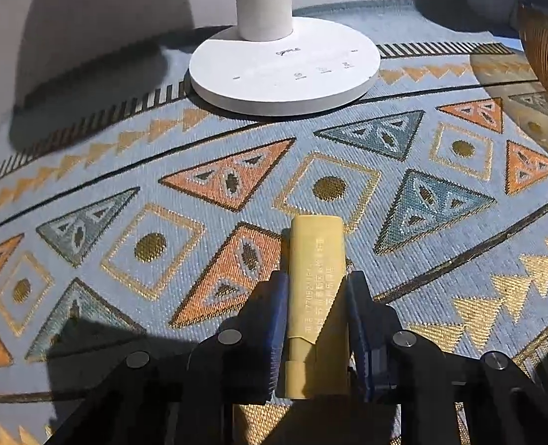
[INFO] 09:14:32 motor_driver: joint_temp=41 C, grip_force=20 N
1. Judging from the image, how far is point 293,104 from the patterned mat at pixel 368,147?
2.1 inches
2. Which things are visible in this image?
Yellow rectangular object, patterned cloth, round white base, dark gripper fingers
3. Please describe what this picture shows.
A dark two-fingered gripper is positioned around a yellow rectangular object on a cloth with geometric patterns, with a round white base standing behind it.
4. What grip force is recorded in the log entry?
20 N
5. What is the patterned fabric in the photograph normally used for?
Covering a surface
6. Camera-to-yellow block at pixel 315,267 range?
4.8 inches
